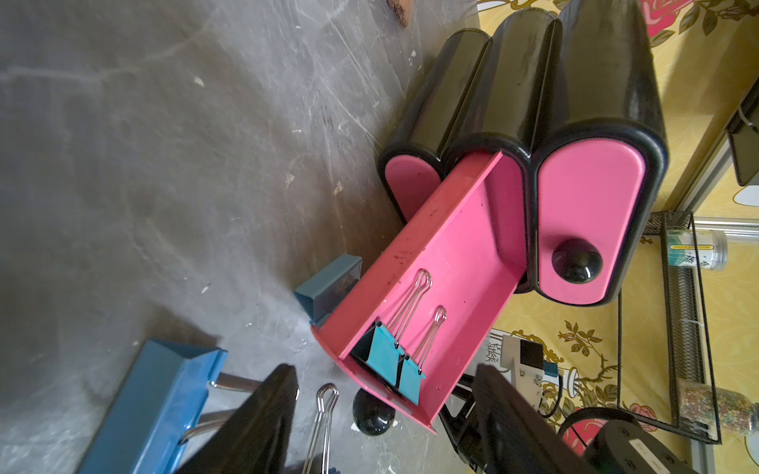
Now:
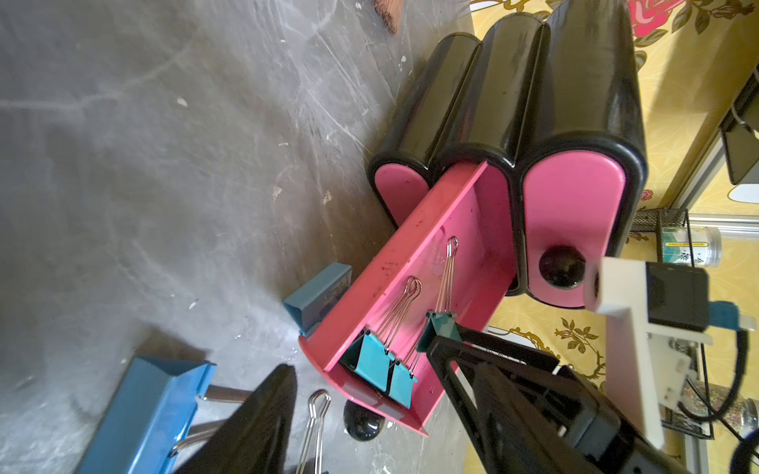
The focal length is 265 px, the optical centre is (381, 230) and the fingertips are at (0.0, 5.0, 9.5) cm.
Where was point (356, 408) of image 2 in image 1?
[367, 400]
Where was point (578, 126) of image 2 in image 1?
[597, 113]
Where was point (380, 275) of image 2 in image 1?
[394, 264]
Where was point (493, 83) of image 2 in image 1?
[506, 75]
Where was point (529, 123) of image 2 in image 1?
[544, 114]
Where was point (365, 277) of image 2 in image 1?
[377, 267]
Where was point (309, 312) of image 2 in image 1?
[320, 302]
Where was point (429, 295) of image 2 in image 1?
[438, 290]
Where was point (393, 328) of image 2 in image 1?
[403, 322]
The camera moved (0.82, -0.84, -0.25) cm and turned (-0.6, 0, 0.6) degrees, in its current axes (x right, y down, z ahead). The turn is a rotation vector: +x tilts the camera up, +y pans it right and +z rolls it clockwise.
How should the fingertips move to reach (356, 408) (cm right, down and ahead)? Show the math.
In image 1: (367, 400)
Lens distortion: small, but non-square pixels can throw off triangulation
Estimated depth ≈ 18.3 cm
Right of the camera ≈ -1.7 cm
Down from the camera ≈ 11.5 cm
Offset = (right, down, depth) - fingertips = (-1.7, 11.5, 18.3) - (0.0, 5.0, 9.5) = (-1.7, 6.5, 8.8) cm
Between the fingers? no
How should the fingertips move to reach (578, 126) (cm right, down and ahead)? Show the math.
In image 1: (597, 113)
Lens distortion: small
Corrected for the turn = (597, 113) rotated by (0.6, 0, -0.6) degrees = (597, 107)
Parallax in x = 597 - 578 = 19 px
Pixels from centre = 597 - 381 = 216 px
Depth = (focal length * move right - pixels from centre * move ahead) / parallax = (265 * 0.82 - 216 * (-0.25)) / 19 = (217.3 - (-54)) / 19 = 271.3 / 19 = 14.3 cm
Right of the camera ≈ 10.6 cm
Down from the camera ≈ -5.3 cm
Offset = (right, down, depth) - fingertips = (10.6, -5.3, 14.3) - (0.0, 5.0, 9.5) = (10.6, -10.3, 4.8) cm
Between the fingers? no
